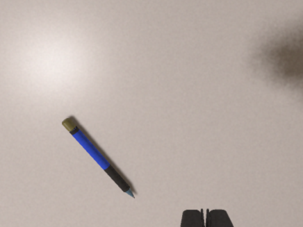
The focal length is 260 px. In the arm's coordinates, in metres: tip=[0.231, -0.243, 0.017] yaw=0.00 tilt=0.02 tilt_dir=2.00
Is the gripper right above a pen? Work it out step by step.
Pen: pixel (96, 155)
Where the gripper would land: (192, 109)
Error right in the image ≈ -0.076 m
Error up in the image ≈ -0.037 m
Image right, in the arm's axes = (cos(yaw), sin(yaw)) = (cos(0.00), sin(0.00)) = (1.000, 0.000)
Image up, in the arm's axes = (-sin(yaw), cos(yaw)) = (0.000, 1.000)
Move = error right × image right + error up × image up = -0.076 × (1.000, 0.000) + (-0.037) × (0.000, 1.000) = (-0.076, -0.037) m
Target = tip + move = (0.231, -0.243) + (-0.076, -0.037) = (0.155, -0.280) m
Distance to move = √((-0.076)² + (-0.037)²) = 0.085 m
Lined up (within 0.02 m)? 0.085 ≥ 0.02, so no
